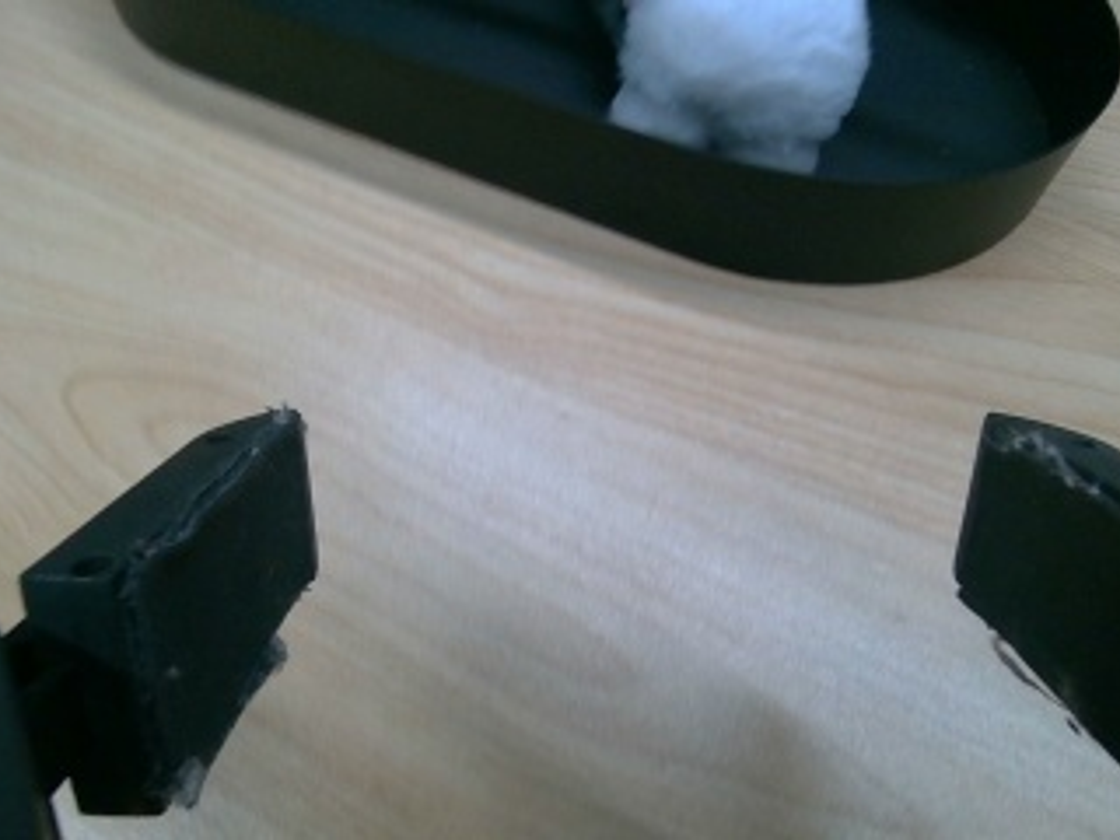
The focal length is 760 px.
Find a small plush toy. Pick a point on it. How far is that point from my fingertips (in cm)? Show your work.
Where the fingertips would meet: at (632, 463), depth ≈ 11.2 cm
Small plush toy: at (740, 68), depth ≈ 16.1 cm
Forward = object depth - fingertip depth = 16.1 - 11.2 = 4.9 cm
Right of the fingertips ≈ 2.7 cm
Down from the fingertips ≈ -8.1 cm
Straight-line distance = sqrt(forward^2 + right^2 + down^2) = sqrt(4.9^2 + 2.7^2 + (-8.1)^2) = 9.8 cm
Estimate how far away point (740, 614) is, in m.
0.132
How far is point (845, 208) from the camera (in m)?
0.156
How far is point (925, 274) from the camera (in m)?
0.179
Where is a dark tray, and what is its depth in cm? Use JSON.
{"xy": [474, 78], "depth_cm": 16.8}
